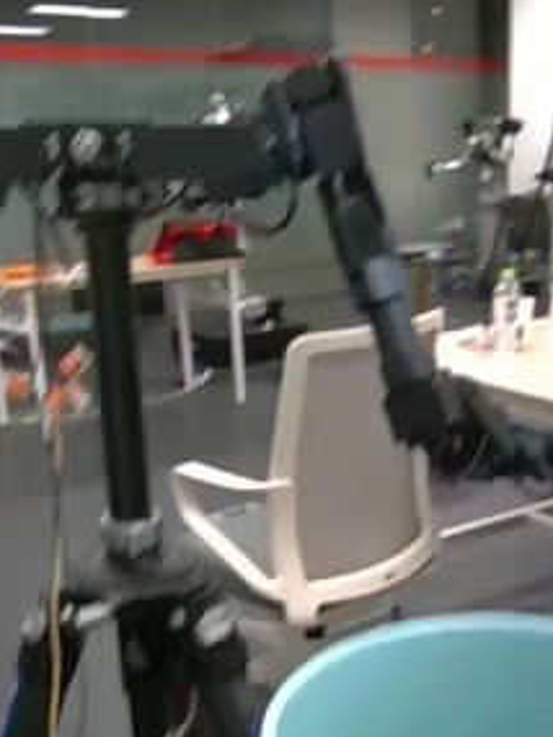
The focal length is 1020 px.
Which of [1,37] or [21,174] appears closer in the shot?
[21,174]

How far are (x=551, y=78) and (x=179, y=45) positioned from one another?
9.350 feet

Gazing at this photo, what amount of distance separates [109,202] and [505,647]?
1.321ft

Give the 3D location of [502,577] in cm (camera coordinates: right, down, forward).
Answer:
(68.8, 63.5, 299.1)

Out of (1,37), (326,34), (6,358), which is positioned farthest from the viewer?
(326,34)

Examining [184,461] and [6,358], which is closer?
[184,461]

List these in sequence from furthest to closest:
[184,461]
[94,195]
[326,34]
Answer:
[326,34]
[184,461]
[94,195]

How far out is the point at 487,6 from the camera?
8565 mm

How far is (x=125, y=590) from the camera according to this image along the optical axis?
71.5cm

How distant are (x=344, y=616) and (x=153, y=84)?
19.355 ft

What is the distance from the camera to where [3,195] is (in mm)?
690

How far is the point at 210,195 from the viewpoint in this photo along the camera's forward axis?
2.279 feet

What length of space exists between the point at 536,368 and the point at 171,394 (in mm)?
3408

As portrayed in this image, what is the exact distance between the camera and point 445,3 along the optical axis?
828.8cm

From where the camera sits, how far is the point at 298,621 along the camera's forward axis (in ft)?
6.42

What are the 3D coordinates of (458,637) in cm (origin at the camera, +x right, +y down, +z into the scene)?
(7.5, 11.1, 40.4)

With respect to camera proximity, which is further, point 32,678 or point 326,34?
point 326,34

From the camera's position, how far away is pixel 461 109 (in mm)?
8400

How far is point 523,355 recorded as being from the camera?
249.2 centimetres

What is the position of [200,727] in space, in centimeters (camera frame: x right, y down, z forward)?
(-6.2, 28.6, 78.3)

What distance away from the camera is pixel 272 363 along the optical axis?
629.9 centimetres

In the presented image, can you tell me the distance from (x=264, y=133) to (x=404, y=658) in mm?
393

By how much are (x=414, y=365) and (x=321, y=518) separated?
1336mm
